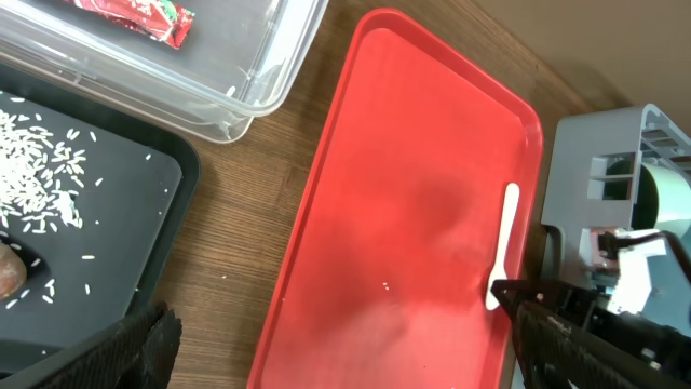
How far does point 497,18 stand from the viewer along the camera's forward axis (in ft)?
1.471

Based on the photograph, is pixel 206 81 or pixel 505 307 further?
pixel 505 307

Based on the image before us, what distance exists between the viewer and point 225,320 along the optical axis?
0.927 feet

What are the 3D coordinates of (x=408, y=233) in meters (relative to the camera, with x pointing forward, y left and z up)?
(0.370, -0.067, -0.040)

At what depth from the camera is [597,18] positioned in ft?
1.347

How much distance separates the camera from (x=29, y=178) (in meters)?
0.228

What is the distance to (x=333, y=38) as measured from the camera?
33.9 cm

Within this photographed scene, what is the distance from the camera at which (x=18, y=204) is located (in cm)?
22.5

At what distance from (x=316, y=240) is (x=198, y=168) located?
12.0 cm

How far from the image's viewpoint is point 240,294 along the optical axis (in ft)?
0.947

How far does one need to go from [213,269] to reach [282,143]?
4.76 inches

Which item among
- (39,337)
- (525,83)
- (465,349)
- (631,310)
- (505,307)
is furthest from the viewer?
(525,83)

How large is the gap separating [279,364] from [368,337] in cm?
9.1

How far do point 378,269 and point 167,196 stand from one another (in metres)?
0.202

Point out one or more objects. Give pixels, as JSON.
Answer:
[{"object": "red wrapper", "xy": [140, 13]}]

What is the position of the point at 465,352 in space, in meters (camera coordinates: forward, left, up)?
(0.402, -0.139, -0.181)

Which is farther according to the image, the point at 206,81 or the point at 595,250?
the point at 595,250

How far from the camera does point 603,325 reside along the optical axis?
0.286 metres
